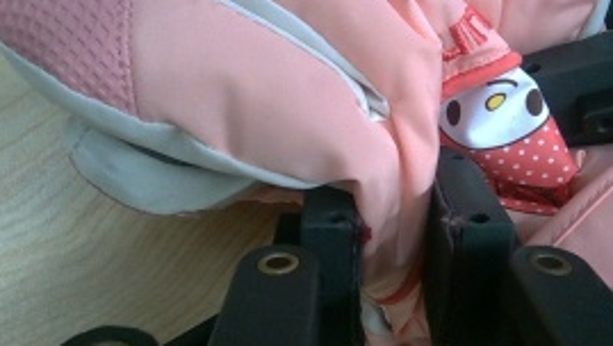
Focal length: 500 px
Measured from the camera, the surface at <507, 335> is 70 mm away.
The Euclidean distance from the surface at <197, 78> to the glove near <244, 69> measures 7 mm.
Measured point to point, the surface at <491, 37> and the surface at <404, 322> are 54 mm apart.
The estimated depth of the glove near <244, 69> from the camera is 71 mm.
